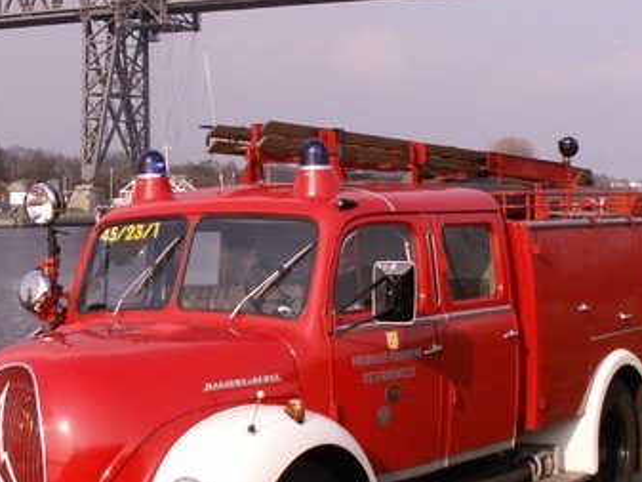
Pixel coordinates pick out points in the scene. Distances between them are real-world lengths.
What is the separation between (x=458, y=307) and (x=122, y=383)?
2.56 meters

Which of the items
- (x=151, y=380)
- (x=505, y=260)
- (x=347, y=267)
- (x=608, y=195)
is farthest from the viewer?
(x=608, y=195)

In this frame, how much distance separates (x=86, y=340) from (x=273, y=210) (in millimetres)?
1325

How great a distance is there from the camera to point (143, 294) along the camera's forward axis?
709 cm

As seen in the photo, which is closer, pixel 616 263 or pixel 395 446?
pixel 395 446

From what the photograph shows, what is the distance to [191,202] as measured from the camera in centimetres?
726

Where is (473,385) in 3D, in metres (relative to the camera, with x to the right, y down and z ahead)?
(0.91, 0.86, 7.62)

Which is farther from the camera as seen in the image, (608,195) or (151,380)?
(608,195)

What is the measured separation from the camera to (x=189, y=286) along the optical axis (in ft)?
22.9

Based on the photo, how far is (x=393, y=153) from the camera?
8.93 metres

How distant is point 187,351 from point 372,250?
1474 millimetres

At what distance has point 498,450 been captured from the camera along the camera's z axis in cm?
802

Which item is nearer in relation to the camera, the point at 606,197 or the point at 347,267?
the point at 347,267

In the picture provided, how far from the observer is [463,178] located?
9748 mm

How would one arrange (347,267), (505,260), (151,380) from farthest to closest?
(505,260)
(347,267)
(151,380)

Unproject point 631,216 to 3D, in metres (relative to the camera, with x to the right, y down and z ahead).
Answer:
(2.39, -0.19, 9.97)

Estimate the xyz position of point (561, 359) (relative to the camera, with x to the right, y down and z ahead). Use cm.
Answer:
(158, 78, 848)

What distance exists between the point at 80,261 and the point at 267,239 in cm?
132

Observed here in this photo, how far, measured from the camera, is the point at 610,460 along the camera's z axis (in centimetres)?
924

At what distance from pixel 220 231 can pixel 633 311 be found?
393cm

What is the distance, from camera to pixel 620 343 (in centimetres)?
938

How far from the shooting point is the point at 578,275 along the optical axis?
348 inches

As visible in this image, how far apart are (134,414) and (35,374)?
0.50 metres
